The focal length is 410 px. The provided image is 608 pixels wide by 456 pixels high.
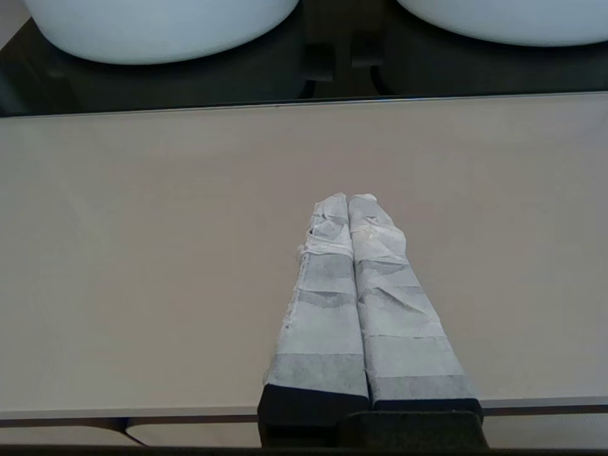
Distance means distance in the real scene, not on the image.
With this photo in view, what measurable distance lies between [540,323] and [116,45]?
1.379 ft

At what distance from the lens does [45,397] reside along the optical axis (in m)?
0.210

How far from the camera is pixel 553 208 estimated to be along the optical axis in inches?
10.66

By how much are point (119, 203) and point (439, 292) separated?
0.742ft

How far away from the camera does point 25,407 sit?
0.681 ft

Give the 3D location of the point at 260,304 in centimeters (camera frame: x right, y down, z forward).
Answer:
(-2.5, 4.4, 23.6)

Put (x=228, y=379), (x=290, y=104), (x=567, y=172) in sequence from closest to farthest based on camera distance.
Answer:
(x=228, y=379) → (x=567, y=172) → (x=290, y=104)

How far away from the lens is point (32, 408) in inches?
8.16

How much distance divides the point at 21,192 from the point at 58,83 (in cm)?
14.6

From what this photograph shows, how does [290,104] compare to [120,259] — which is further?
[290,104]

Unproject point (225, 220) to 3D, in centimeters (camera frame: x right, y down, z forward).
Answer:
(-5.3, -0.5, 27.9)

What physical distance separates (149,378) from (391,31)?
1.314ft

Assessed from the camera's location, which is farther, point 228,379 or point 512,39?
point 512,39

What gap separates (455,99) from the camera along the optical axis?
1.166ft

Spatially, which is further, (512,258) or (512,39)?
(512,39)

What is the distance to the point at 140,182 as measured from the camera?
12.08 inches

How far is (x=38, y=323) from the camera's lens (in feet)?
0.779

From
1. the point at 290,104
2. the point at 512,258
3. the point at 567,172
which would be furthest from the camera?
the point at 290,104

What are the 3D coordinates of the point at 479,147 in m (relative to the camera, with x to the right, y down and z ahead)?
(0.136, -0.062, 0.312)

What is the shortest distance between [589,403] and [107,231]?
29.8 centimetres

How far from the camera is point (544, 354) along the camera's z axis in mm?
210

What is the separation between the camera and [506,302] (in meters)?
0.229

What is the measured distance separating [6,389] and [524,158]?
1.184 ft
